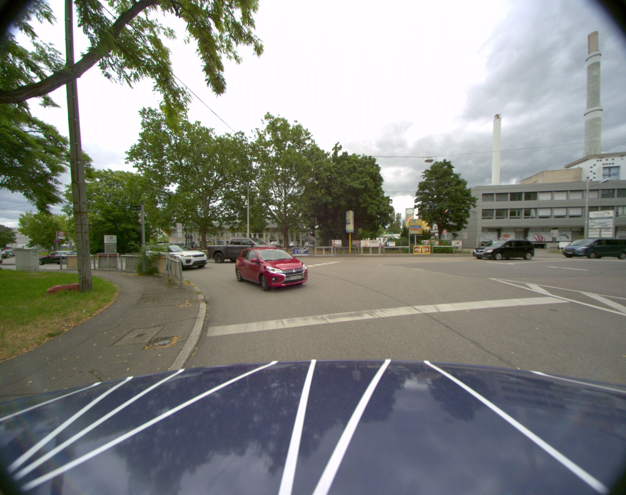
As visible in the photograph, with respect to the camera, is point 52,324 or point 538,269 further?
point 538,269

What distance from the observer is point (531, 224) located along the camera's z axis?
42.6 meters

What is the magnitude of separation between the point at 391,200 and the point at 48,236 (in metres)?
52.5

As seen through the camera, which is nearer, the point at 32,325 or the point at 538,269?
the point at 32,325

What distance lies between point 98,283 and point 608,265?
27599 mm

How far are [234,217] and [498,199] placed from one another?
50.4m

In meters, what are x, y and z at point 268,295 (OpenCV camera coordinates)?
(-1.56, 1.55, 7.50)

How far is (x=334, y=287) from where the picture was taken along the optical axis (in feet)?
27.5

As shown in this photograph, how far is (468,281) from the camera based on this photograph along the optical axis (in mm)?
8657

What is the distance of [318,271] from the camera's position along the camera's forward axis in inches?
484

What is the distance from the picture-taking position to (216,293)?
26.7 feet

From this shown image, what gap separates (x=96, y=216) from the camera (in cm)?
2857

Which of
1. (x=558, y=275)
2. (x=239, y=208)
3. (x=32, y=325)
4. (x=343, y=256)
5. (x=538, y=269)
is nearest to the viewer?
(x=32, y=325)

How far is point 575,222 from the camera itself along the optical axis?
4145 centimetres

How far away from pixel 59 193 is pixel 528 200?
66.0 m

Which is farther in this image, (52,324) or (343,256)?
(343,256)

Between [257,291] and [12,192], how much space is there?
1142 cm

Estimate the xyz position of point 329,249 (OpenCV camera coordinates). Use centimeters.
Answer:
(201, -6, 2993)

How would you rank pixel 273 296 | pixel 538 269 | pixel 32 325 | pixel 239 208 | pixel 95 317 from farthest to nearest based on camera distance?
pixel 239 208, pixel 538 269, pixel 273 296, pixel 95 317, pixel 32 325

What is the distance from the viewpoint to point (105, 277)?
1072 centimetres

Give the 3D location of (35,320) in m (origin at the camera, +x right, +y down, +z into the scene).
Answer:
(-5.90, 1.49, 4.66)

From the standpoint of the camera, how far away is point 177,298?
711 centimetres

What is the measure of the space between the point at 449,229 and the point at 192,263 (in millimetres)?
29234
